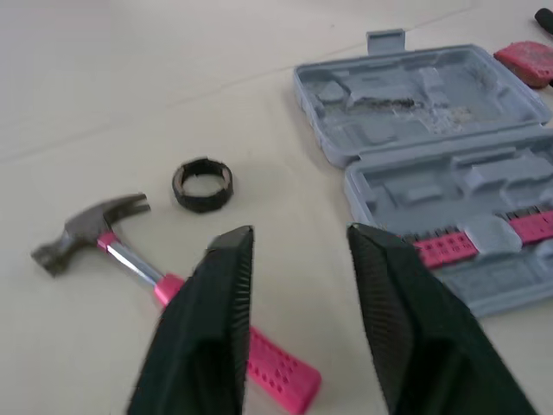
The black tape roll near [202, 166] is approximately 0.043 m in width.
